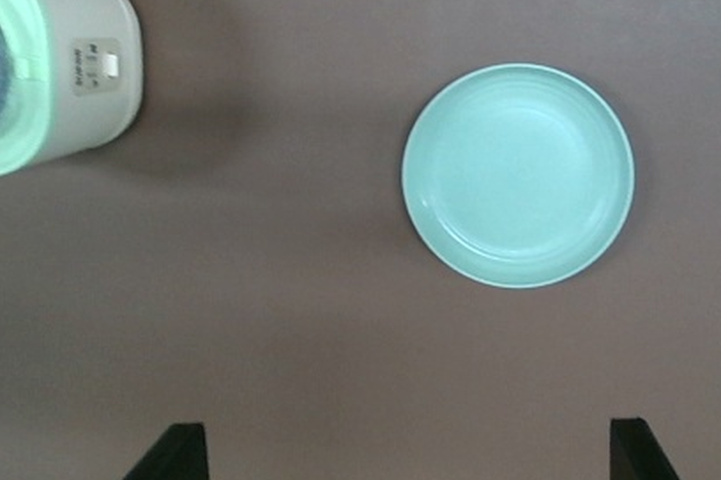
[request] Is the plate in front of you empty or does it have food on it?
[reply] It's empty.
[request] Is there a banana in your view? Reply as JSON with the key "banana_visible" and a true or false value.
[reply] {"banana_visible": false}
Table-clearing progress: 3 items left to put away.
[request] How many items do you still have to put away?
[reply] 3 items
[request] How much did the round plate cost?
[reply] Can't tell from the photo.
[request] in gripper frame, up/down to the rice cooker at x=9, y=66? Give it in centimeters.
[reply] In the wrist view, the vertical jog that puts the tool tip in line with the rice cooker at x=9, y=66 is 9.0 cm up.
